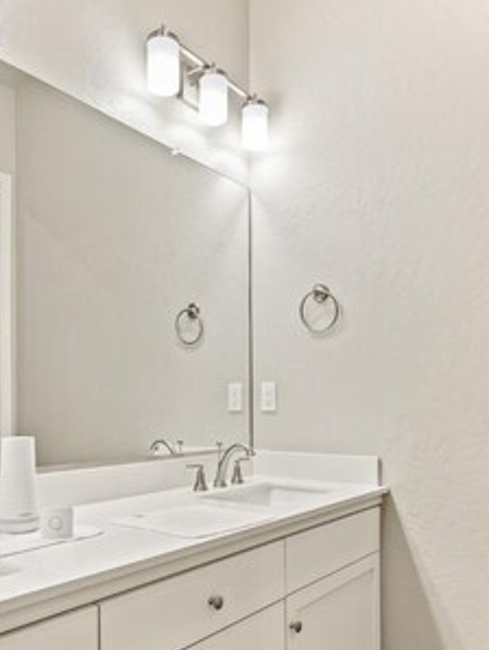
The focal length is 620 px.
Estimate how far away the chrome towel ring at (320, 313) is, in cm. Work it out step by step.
Endpoints: (320, 283), (320, 337)
Physical size ≈ 18.4 cm
Size in the image = 337 - 283 = 54 px
Distance from the camera = focal length × physical size / size in the image = 620 × 18.4 / 54 = 211.3 cm
